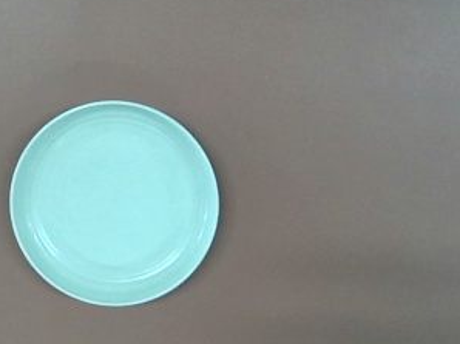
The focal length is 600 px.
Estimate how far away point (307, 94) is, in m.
0.57
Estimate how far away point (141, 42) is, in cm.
56.3
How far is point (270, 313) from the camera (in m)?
0.61
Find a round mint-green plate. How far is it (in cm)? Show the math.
Pixel: (113, 207)
Edges: (10, 203), (218, 203)
Apparent span = 218 - 10 = 208 px
Actual span: about 19.9 cm
Depth = focal length * actual span / apparent span = 600 * 19.9 / 208 = 57.4 cm
